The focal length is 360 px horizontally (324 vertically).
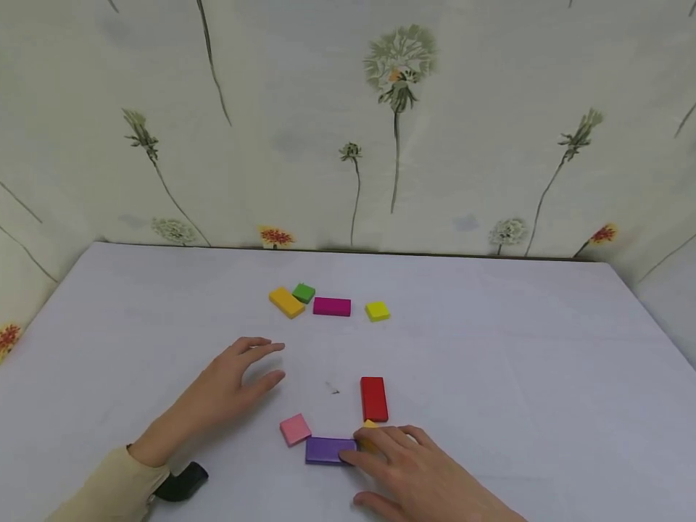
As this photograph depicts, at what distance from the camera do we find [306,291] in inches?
23.24

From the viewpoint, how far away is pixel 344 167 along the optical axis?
552 mm

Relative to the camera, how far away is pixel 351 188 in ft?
1.920

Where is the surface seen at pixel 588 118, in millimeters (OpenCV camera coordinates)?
(320, -212, 508)

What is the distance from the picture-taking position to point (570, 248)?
71.5 cm

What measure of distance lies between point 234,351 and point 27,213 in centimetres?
41.7

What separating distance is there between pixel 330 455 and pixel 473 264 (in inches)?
18.81

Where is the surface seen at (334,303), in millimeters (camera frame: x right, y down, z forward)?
(-22, 77, 582)

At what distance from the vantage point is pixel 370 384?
0.491 metres

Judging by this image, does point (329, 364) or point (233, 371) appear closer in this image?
point (233, 371)

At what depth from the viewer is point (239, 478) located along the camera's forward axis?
39.2cm

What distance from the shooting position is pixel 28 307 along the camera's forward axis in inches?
19.75

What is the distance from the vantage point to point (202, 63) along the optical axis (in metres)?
0.423

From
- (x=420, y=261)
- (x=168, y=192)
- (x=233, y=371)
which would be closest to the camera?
(x=233, y=371)

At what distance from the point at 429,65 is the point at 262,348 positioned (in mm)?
430

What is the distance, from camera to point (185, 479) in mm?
376

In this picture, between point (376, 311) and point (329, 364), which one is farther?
point (376, 311)

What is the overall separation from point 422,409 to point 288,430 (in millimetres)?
173

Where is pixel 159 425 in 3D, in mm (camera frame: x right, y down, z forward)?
(-199, 192, 364)

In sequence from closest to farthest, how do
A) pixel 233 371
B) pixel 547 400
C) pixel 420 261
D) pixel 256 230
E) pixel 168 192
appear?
pixel 233 371
pixel 547 400
pixel 168 192
pixel 256 230
pixel 420 261

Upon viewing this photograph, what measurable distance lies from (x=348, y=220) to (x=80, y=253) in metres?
0.483

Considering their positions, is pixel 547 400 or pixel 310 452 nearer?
pixel 310 452

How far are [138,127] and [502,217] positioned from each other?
1.952ft
